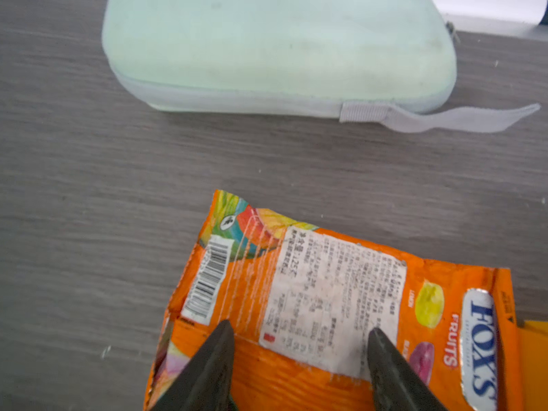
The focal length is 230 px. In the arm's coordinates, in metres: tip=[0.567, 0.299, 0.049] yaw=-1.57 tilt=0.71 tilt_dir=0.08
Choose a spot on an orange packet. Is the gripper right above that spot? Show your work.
Orange packet: pixel (330, 284)
Going straight down, the gripper lands at: (304, 338)
Gap right in the image ≈ 0.011 m
Gap up in the image ≈ 0.020 m
Image right, in the arm's axes = (cos(yaw), sin(yaw)) = (cos(-1.57), sin(-1.57)) = (0.001, -1.000)
Image up, in the arm's axes = (-sin(yaw), cos(yaw)) = (1.000, 0.001)
Move = gap right × image right + gap up × image up = 0.011 × (0.001, -1.000) + 0.020 × (1.000, 0.001) = (0.020, -0.011) m
Target = tip + move = (0.567, 0.299) + (0.020, -0.011) = (0.587, 0.288) m
Distance to move = √(0.020² + (-0.011)²) = 0.023 m
Lined up (within 0.02 m)? 0.023 ≥ 0.02, so no
